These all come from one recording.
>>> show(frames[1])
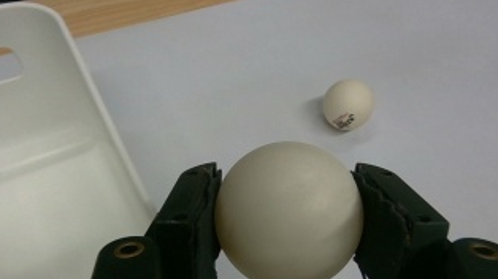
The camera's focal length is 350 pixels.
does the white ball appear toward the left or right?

right

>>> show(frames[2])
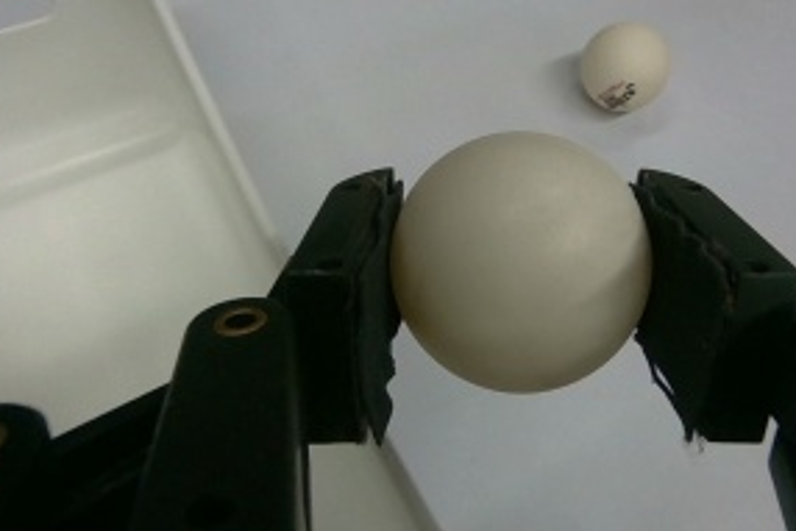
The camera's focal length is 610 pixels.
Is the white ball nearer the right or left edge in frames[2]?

right

